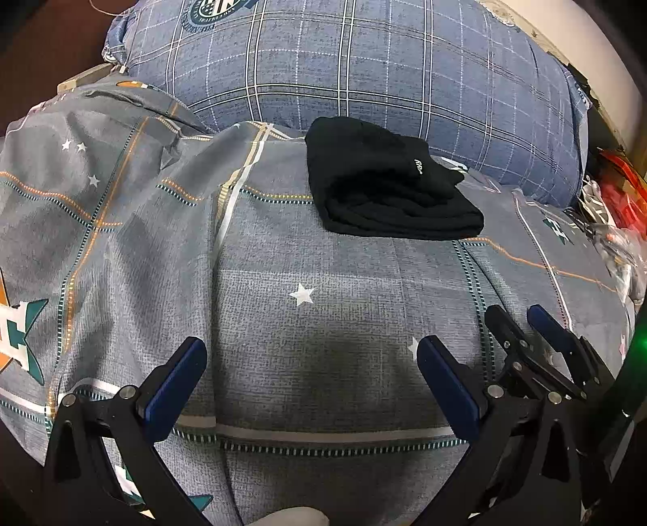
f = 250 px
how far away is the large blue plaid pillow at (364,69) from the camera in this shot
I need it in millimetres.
About 318 millimetres.
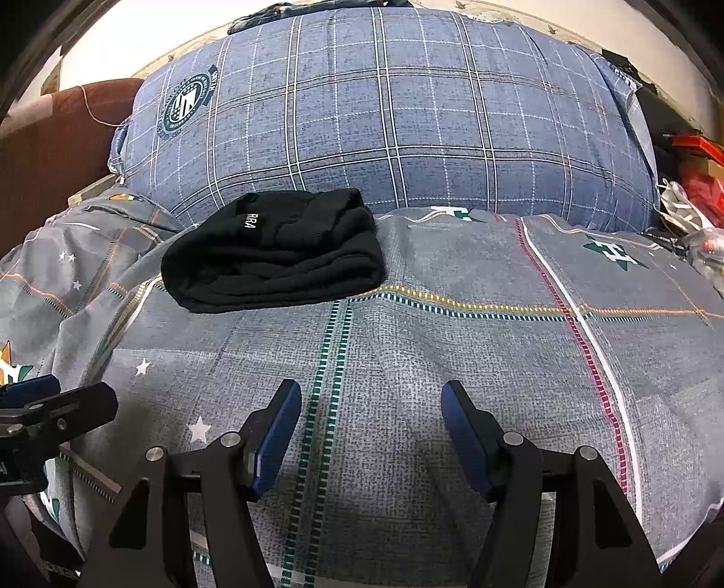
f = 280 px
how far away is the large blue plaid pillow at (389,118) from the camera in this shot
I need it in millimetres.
About 358 millimetres.
